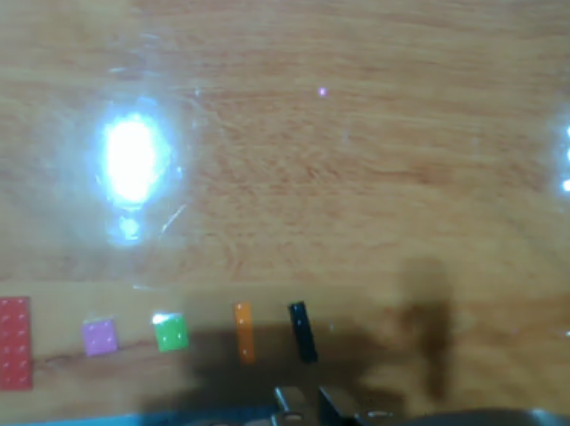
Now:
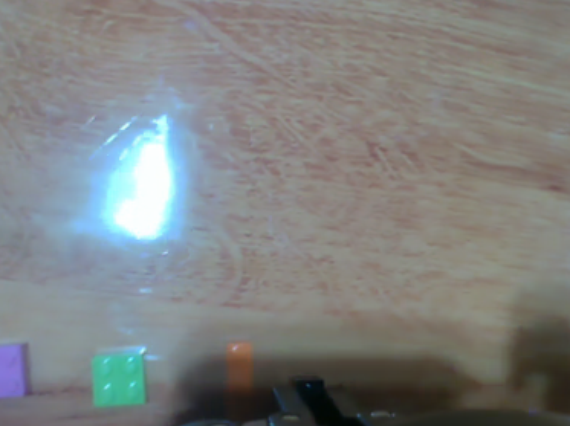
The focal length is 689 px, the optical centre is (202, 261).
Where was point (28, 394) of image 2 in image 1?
[118, 349]
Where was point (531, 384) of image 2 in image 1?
[423, 304]
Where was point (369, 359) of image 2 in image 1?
[322, 301]
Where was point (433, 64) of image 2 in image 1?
[341, 114]
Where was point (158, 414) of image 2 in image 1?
[197, 353]
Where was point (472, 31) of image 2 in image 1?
[363, 90]
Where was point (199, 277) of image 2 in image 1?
[212, 264]
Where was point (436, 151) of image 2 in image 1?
[349, 168]
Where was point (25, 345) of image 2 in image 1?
[113, 320]
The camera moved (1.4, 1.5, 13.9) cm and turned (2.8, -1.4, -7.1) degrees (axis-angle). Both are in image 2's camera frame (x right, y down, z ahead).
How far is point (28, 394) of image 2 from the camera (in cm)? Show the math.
In image 1: (118, 349)
Lens distortion: small
With the camera's turn undone = (118, 349) rotated by (-2.8, 1.4, 7.1) degrees = (122, 373)
Shift in x = 122 - 28 = 94 px
Pixels from centre = 122 - 202 = -80 px
Depth = (focal length * move right - pixels from centre * move ahead) / shift = (689 * 1.4 - (-80) * 13.9) / 94 = (964.6 - (-1112)) / 94 = 2076.6 / 94 = 22.1 cm
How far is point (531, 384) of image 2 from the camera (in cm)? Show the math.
In image 1: (423, 304)
Lens distortion: small
With the camera's turn undone = (423, 304) rotated by (-2.8, 1.4, 7.1) degrees = (434, 367)
Shift in x = 434 - 531 = -97 px
Pixels from centre = 434 - 202 = 232 px
Depth = (focal length * move right - pixels from centre * move ahead) / shift = (689 * 1.4 - 232 * 13.9) / (-97) = (964.6 - 3224.8) / (-97) = -2260.2 / (-97) = 23.3 cm
